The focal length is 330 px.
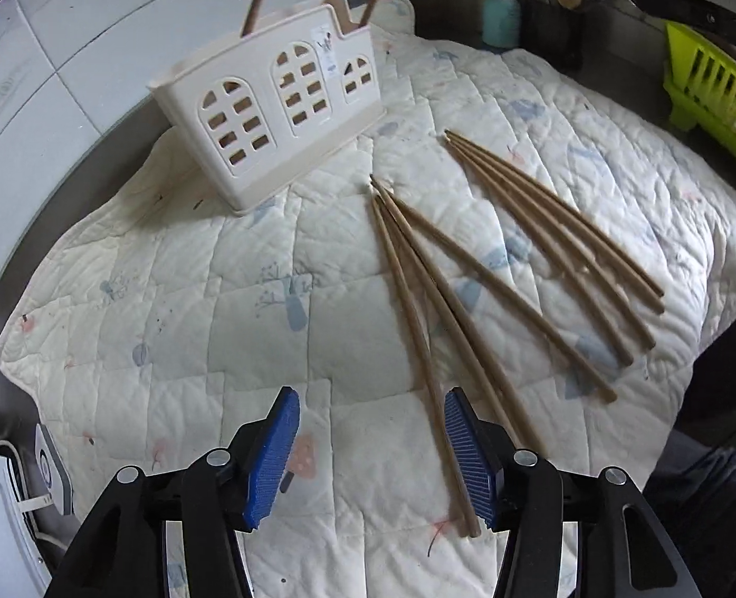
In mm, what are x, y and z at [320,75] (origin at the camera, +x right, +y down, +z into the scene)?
(-40, -188, 224)

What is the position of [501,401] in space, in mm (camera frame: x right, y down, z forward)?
(75, 57, 166)

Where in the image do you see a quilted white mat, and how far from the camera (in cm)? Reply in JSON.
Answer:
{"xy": [210, 312], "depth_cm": 22.7}

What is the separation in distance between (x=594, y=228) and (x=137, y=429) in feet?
1.266

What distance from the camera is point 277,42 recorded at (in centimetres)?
17.7

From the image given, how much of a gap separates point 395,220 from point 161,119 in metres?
0.285

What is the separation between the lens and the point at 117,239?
28.6cm

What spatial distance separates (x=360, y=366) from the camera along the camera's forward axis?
19.0 cm

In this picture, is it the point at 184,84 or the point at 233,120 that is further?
the point at 233,120

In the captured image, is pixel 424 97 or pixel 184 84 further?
pixel 424 97

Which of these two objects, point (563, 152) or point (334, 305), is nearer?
point (334, 305)

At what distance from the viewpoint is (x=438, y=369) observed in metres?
0.182

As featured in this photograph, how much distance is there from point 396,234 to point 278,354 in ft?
0.375

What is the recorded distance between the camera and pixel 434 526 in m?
0.141

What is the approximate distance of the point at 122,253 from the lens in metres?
0.287

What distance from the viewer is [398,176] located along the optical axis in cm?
25.7

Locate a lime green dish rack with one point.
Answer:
[727, 109]

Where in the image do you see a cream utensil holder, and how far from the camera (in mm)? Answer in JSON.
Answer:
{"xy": [274, 113], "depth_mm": 222}

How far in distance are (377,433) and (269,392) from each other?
7.2 cm

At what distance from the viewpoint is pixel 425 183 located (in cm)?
24.9
